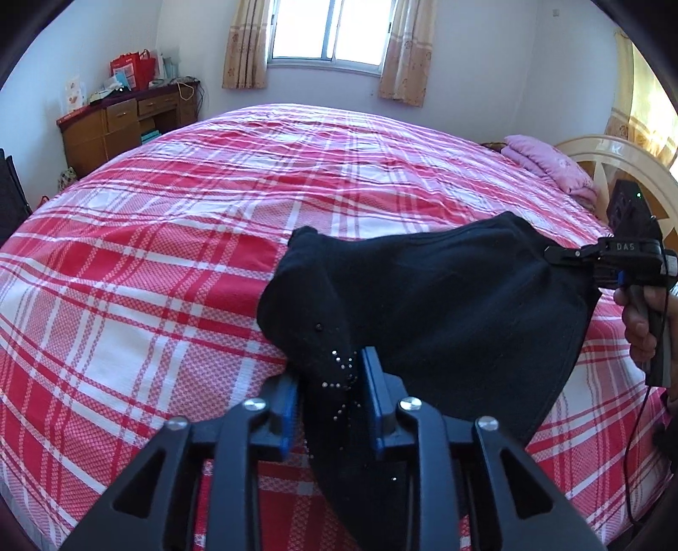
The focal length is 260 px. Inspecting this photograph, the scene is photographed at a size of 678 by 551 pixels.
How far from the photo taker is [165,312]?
0.133 meters

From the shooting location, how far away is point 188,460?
5.3 cm

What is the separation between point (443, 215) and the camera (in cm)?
27.4

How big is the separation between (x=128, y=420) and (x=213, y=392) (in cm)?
5.5

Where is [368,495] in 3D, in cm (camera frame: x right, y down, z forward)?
(1.4, 7.9, 7.5)

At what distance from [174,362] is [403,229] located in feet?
0.705

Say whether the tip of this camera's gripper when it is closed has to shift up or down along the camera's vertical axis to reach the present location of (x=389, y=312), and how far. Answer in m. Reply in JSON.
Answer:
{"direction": "up", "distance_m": 0.023}

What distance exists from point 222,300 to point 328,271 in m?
0.067

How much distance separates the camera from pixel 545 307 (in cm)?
13.8

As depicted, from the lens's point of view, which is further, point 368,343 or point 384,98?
point 384,98

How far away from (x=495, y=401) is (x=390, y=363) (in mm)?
58

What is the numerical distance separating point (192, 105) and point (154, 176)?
2159mm

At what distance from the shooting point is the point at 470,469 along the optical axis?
0.055 m

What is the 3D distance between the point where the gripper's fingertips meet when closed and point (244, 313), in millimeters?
56

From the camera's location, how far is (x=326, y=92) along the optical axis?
1669mm

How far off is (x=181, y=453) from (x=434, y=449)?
0.225 feet

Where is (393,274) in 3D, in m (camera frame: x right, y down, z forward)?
(0.035, -0.009, 0.145)

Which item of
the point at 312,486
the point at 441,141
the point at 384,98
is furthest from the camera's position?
the point at 384,98

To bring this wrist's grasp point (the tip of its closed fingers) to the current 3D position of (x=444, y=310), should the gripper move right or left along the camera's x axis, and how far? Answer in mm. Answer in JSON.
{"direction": "right", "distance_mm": 63}

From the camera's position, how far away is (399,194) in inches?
11.53

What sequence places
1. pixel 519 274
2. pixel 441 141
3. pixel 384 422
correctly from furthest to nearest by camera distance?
1. pixel 441 141
2. pixel 519 274
3. pixel 384 422

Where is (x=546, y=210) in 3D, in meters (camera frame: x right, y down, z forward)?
(0.535, -0.197, 0.458)

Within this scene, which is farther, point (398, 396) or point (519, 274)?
point (519, 274)

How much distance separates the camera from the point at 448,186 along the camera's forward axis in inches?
14.53

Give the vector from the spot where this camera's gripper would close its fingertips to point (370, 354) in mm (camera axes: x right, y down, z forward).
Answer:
(17, -7, -25)

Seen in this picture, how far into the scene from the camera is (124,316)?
0.125m
